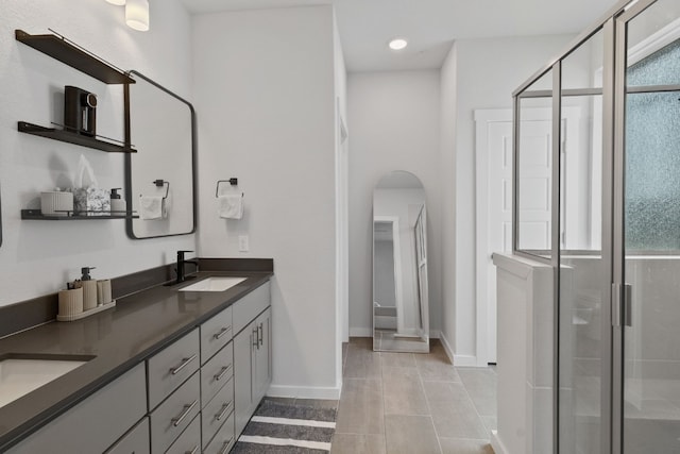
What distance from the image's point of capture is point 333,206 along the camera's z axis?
8.77 feet

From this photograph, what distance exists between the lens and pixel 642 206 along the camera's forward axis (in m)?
1.19

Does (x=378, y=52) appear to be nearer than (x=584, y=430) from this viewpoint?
No

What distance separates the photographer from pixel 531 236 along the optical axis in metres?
2.00

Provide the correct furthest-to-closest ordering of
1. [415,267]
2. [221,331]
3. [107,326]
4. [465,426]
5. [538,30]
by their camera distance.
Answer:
[415,267]
[538,30]
[465,426]
[221,331]
[107,326]

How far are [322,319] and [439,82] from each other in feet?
9.21

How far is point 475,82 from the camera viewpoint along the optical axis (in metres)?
3.29

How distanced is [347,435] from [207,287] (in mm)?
1312

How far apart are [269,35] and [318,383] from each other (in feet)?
8.32

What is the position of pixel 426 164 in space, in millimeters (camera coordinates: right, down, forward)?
(930, -673, 4016)

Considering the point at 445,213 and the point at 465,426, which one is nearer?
the point at 465,426

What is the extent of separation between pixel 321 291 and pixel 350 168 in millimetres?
1785

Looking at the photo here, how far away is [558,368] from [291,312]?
170 cm

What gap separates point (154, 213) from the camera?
2.31m

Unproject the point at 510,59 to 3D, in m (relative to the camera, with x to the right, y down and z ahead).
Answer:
(1.49, -1.47, 3.27)

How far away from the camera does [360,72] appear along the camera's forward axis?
404cm

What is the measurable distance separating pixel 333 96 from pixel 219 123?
0.86 meters

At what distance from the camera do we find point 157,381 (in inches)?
50.7

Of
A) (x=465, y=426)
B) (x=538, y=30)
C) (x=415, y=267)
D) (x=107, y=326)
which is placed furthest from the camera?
(x=415, y=267)

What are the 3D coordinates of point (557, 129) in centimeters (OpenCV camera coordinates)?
(96, -43, 166)

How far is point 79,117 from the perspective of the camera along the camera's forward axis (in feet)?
5.27

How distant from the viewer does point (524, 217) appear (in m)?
2.11

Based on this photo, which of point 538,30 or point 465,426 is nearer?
point 465,426
